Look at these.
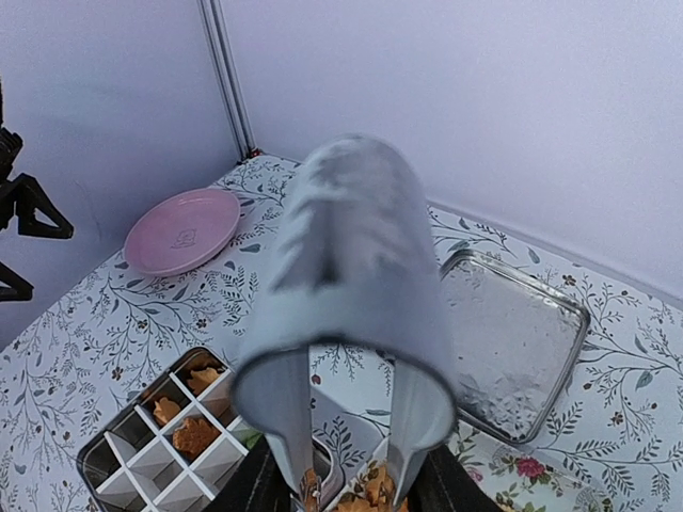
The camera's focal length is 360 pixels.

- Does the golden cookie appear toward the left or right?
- Left
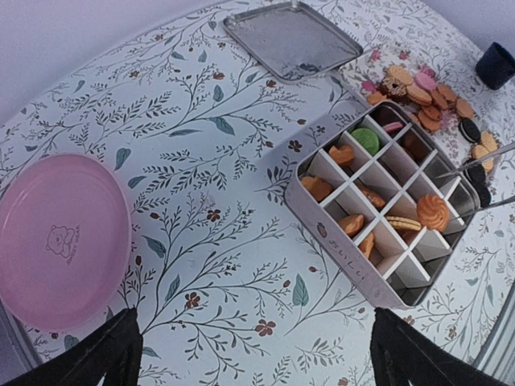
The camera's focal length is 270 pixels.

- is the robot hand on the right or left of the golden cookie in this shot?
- Left
